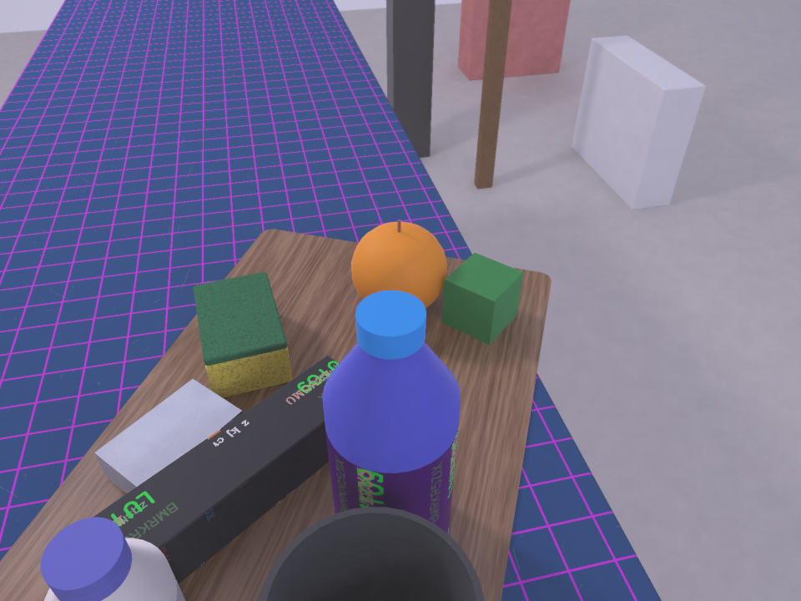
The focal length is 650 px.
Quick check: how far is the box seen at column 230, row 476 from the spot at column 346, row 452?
Approx. 10.1 cm.
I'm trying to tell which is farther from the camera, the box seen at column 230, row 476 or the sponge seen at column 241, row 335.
The sponge.
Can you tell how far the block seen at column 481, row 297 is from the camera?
Approx. 47.7 cm.
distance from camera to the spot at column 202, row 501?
Approx. 34.7 cm.
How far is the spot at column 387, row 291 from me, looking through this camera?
Approx. 28.4 cm.
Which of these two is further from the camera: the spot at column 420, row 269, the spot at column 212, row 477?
The spot at column 420, row 269.
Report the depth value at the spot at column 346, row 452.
Approx. 29.2 cm.
